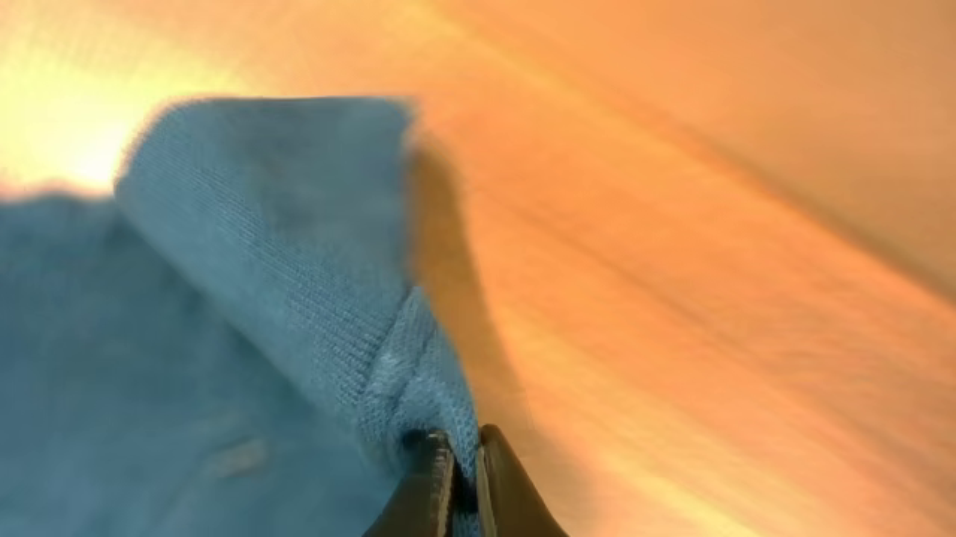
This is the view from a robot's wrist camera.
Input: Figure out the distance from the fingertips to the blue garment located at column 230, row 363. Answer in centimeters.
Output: 13.9
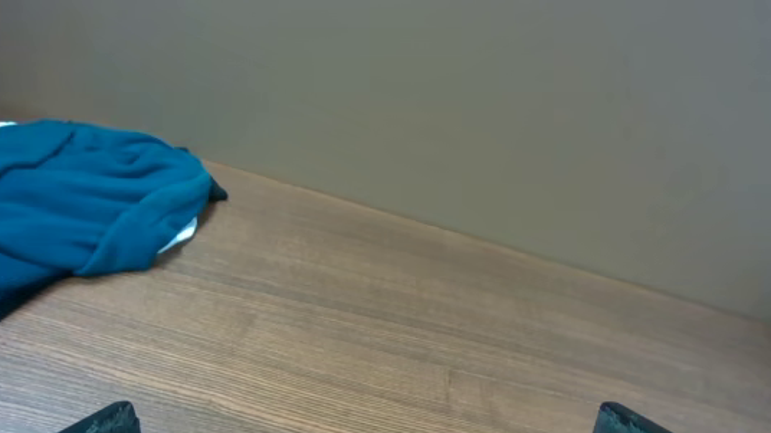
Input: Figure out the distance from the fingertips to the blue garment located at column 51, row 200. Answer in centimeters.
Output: 38.1
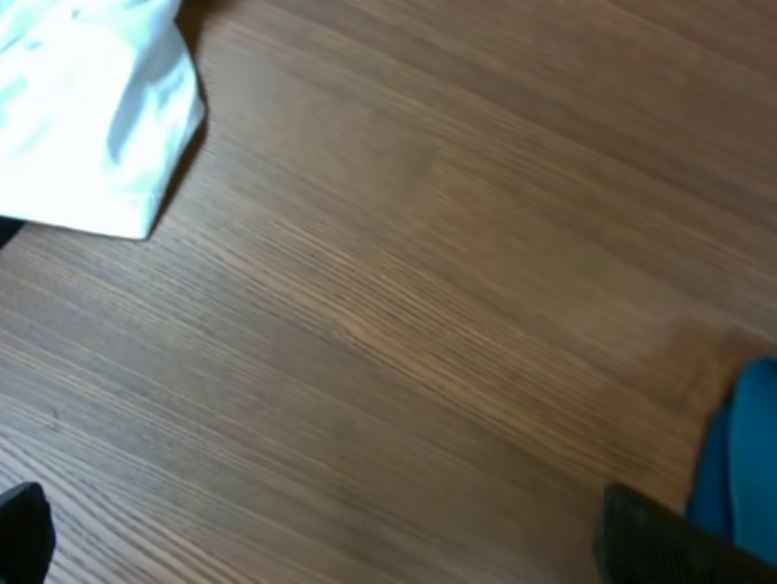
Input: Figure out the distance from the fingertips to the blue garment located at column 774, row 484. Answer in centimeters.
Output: 24.3
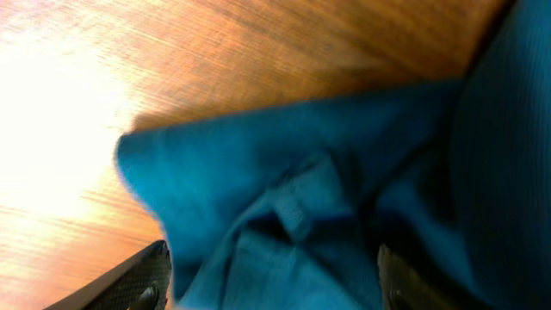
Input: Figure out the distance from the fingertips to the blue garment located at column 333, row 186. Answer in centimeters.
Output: 4.6
